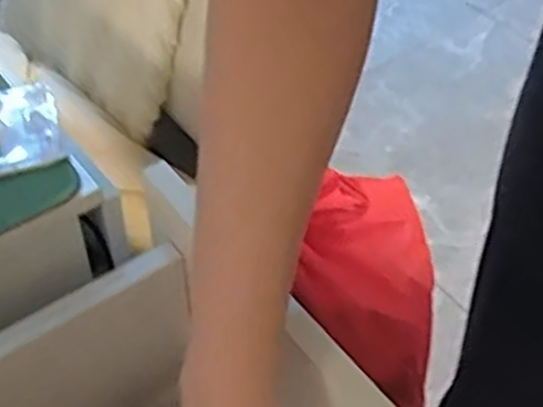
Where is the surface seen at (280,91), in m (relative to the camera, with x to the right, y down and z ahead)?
(0.003, -0.045, 0.322)

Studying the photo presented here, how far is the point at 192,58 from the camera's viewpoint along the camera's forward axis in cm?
66.4

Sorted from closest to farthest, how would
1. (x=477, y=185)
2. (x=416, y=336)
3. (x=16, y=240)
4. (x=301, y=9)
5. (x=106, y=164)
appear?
(x=301, y=9) → (x=16, y=240) → (x=106, y=164) → (x=416, y=336) → (x=477, y=185)

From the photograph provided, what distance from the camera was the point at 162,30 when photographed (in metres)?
0.656

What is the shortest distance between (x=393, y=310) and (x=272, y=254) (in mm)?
541

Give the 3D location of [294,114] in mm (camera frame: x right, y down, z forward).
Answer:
(9, -36, 327)

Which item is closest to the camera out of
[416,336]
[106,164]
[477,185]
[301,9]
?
[301,9]

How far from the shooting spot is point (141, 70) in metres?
0.695

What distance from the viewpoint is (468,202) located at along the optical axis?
64.47 inches

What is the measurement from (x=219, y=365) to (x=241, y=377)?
0.010m

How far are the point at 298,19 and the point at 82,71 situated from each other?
48.8 cm

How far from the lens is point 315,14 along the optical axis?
321mm

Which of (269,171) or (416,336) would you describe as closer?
(269,171)

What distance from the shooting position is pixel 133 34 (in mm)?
676

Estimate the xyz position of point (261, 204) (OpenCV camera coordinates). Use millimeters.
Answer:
(-5, 0, 328)

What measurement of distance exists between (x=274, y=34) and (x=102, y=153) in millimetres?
411

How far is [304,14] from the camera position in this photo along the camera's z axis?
1.042 feet

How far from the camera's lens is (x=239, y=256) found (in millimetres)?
332

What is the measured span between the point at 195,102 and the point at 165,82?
3.2 cm

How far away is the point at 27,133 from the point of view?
1.477 ft

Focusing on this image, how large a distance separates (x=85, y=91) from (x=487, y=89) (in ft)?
4.031
